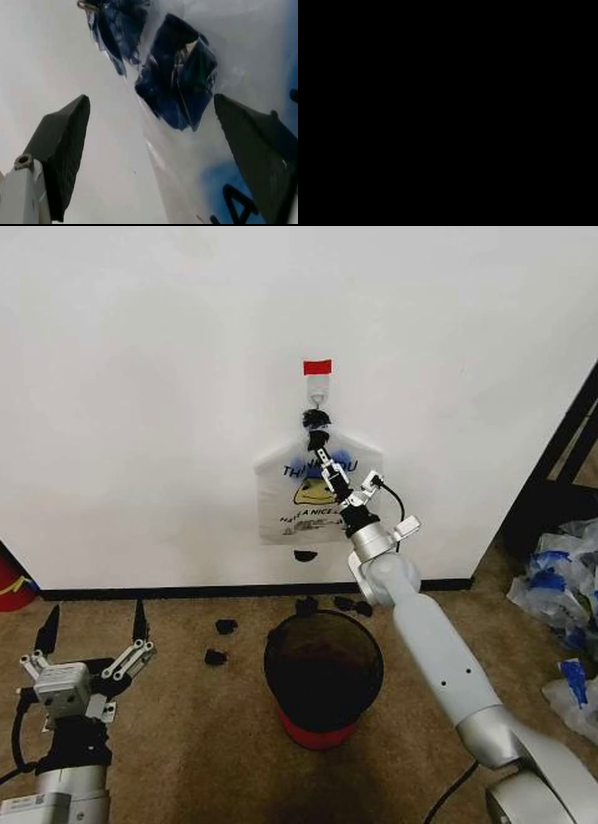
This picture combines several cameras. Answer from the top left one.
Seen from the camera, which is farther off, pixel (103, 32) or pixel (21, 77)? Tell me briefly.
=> In this photo, of pixel (103, 32) and pixel (21, 77), the more distant one is pixel (21, 77).
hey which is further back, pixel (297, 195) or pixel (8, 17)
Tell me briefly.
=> Between pixel (297, 195) and pixel (8, 17), the one lying at greater depth is pixel (8, 17).
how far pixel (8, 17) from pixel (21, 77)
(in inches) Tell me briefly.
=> Straight-line distance, pixel (8, 17) to pixel (21, 77): 2.9 inches.
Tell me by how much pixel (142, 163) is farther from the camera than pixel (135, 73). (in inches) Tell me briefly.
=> Relative to the camera, pixel (142, 163) is deeper than pixel (135, 73) by 1.9 inches.
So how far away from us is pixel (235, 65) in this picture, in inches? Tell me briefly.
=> The distance from the camera to pixel (235, 65) is 5.0 inches.
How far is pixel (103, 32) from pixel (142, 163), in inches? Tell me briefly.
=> A straight line from pixel (103, 32) to pixel (142, 163) would be 4.6 inches long.
